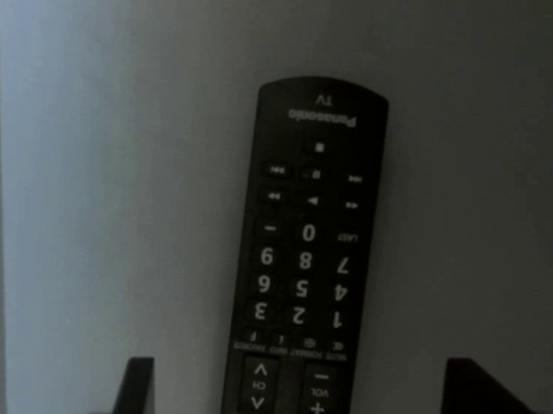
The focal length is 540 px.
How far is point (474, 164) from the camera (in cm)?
21.5
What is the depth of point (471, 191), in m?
0.217
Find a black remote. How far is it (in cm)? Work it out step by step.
Location: (321, 113)
Endpoints: (237, 278), (363, 293)
Apparent span = √((363 − 237)² + (293 − 278)²) = 127 px
Real span ≈ 4.8 cm
Distance from the camera = focal length × real span / apparent span = 540 × 4.8 / 127 = 20.4 cm
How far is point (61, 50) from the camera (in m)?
0.214
